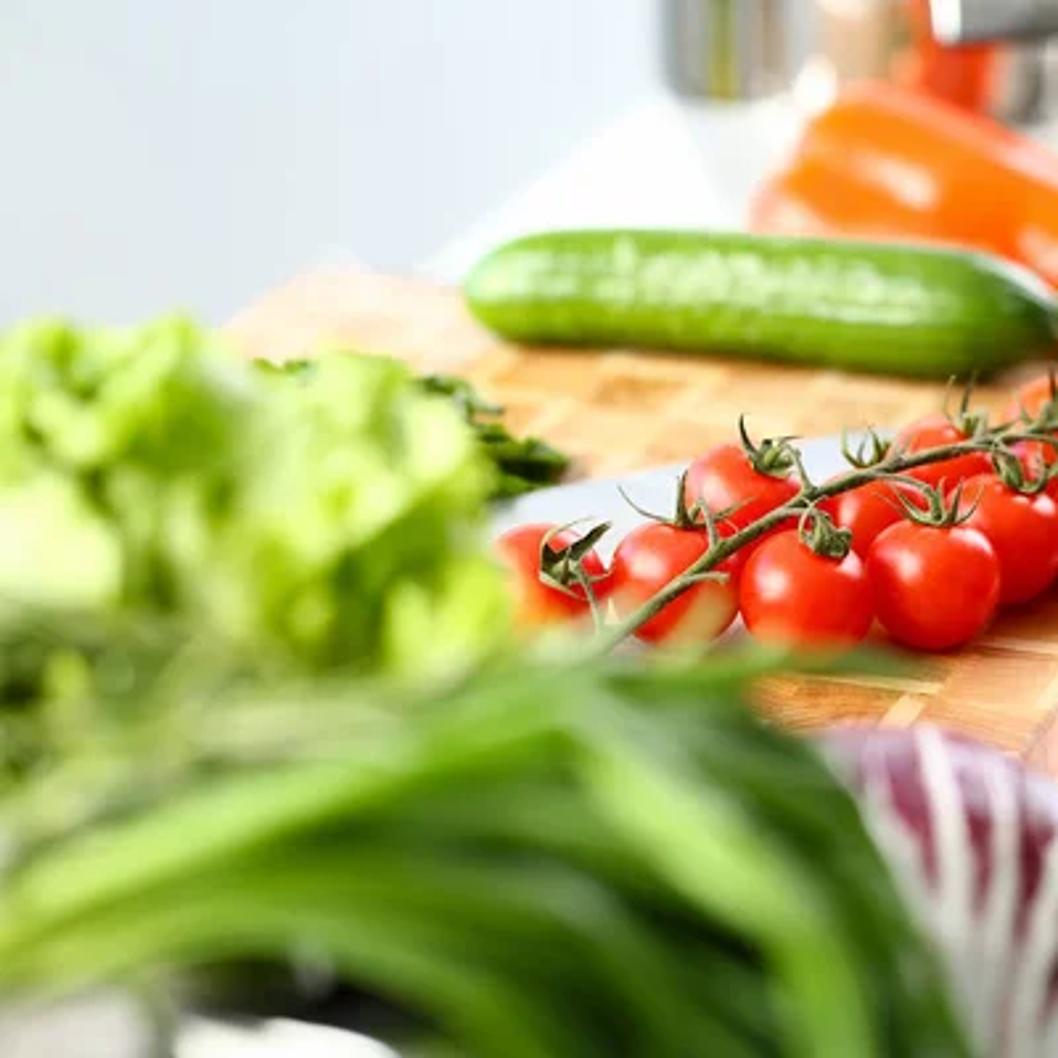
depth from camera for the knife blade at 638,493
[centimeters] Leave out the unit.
91.7
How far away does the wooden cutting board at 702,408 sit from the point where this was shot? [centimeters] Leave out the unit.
106.1
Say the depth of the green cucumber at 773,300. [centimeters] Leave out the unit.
108.1
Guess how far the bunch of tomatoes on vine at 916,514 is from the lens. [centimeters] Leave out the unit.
86.5
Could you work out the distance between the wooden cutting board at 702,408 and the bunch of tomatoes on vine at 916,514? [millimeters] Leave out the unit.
207
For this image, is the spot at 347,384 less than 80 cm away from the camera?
yes
